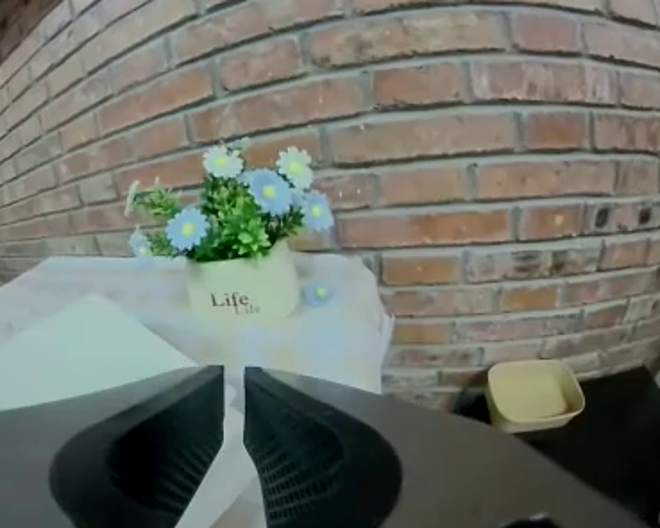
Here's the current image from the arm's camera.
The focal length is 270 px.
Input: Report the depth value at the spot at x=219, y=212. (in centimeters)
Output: Roughly 24.9 cm.
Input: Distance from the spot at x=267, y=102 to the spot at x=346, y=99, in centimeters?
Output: Approximately 9.8 cm.
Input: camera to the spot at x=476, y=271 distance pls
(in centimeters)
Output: Roughly 39.6 cm from the viewpoint.
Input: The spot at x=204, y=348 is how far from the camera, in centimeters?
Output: About 24.6 cm from the camera.
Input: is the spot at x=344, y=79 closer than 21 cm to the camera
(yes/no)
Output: No.
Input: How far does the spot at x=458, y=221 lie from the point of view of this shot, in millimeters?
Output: Somewhere near 363 mm.
